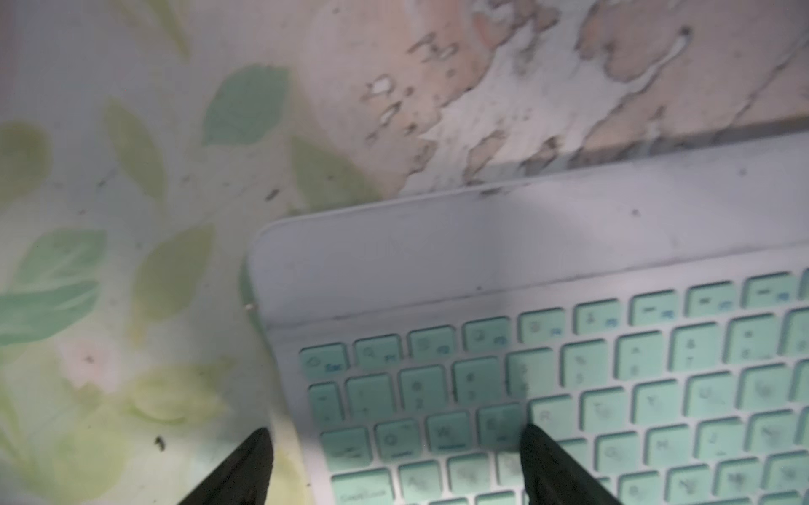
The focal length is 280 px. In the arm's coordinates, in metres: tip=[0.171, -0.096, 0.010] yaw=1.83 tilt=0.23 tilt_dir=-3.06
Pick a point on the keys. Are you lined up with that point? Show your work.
Keys: pixel (639, 357)
Where the gripper would land: (398, 422)
Offset right in the picture ≈ 0.078 m
Offset up in the picture ≈ 0.022 m
Picture right, in the arm's axes = (cos(yaw), sin(yaw)) = (cos(1.83), sin(1.83)) = (-0.256, 0.967)
Picture up, in the arm's axes = (-sin(yaw), cos(yaw)) = (-0.967, -0.256)
Move = offset right * picture right + offset up * picture up = 0.078 * (-0.256, 0.967) + 0.022 * (-0.967, -0.256) = (-0.041, 0.070) m
Goal = tip + move = (0.171, -0.096) + (-0.041, 0.070) = (0.130, -0.026) m
Length of the move = sqrt((-0.041)^2 + 0.070^2) = 0.081 m
Lined up (within 0.02 m)? 0.081 >= 0.02, so no
